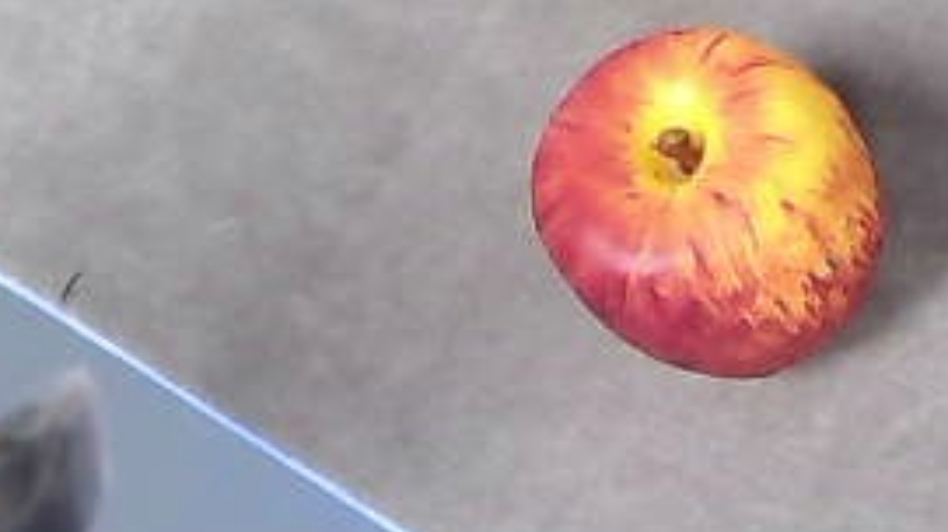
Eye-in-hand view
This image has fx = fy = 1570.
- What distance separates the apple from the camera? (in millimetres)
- That's 313 millimetres.
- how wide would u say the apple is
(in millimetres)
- About 76 millimetres.
